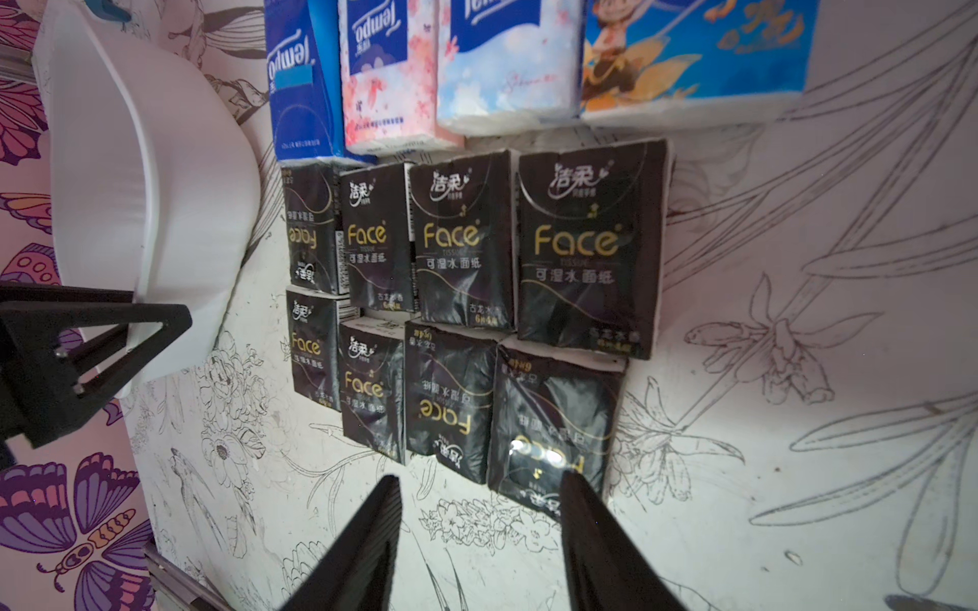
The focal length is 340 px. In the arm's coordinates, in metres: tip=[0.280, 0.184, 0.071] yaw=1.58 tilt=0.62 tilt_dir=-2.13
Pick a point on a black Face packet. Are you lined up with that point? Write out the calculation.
Black Face packet: pixel (463, 206)
Where the gripper would land if it went straight down: (538, 430)
Gap right in the picture ≈ -0.031 m
Gap up in the picture ≈ 0.078 m
Picture right, in the arm's axes = (cos(yaw), sin(yaw)) = (cos(1.58), sin(1.58)) = (-0.009, 1.000)
Picture up, in the arm's axes = (-sin(yaw), cos(yaw)) = (-1.000, -0.009)
Move = gap right × picture right + gap up × picture up = -0.031 × (-0.009, 1.000) + 0.078 × (-1.000, -0.009) = (-0.078, -0.032) m
New position = tip + move = (0.280, 0.184) + (-0.078, -0.032) = (0.202, 0.152) m
Length of the move = √((-0.078)² + (-0.032)²) = 0.084 m
Lined up (within 0.02 m)? 0.084 ≥ 0.02, so no
